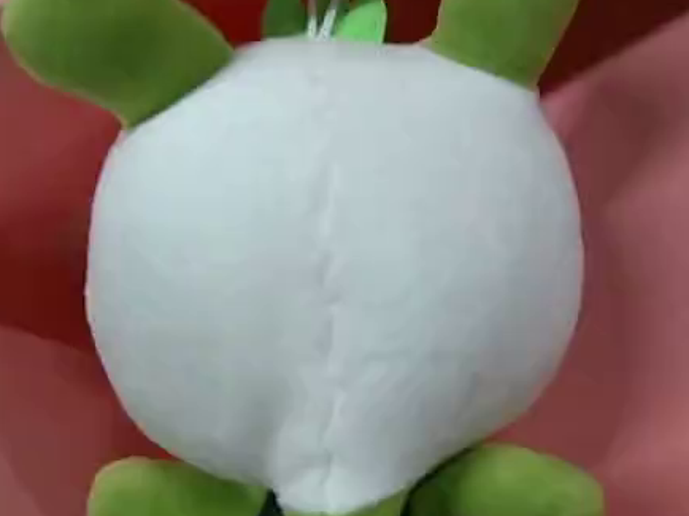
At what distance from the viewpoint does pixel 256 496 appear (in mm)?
136

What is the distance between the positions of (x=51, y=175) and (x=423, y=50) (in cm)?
12.1

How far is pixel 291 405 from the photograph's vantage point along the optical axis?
12.6 cm

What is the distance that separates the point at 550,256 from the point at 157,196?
0.084 meters

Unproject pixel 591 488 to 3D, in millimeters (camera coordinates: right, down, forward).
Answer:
(52, 49, 124)

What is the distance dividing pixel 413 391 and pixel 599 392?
0.118 m

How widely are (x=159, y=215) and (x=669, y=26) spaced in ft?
0.560

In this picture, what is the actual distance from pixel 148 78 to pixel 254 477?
86 millimetres

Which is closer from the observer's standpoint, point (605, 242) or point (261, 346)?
point (261, 346)

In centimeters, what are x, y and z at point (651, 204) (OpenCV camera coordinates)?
(10.3, -1.8, 20.3)

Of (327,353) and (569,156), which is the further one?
(569,156)

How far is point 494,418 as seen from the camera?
0.135m

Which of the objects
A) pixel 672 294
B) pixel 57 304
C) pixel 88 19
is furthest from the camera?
pixel 57 304

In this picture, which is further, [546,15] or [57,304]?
[57,304]

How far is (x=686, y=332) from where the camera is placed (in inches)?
8.04

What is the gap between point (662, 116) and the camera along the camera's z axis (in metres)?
0.199

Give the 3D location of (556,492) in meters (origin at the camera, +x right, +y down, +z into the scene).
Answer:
(0.044, 0.049, 0.123)

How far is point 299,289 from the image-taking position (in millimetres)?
125

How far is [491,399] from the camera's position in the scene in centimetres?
13.2

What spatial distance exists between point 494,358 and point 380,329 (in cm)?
2.6

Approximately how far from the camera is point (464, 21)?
13.3cm

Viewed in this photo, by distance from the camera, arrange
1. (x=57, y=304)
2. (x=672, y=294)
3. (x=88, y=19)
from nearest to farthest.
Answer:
(x=88, y=19) → (x=672, y=294) → (x=57, y=304)

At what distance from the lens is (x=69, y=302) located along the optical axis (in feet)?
0.747
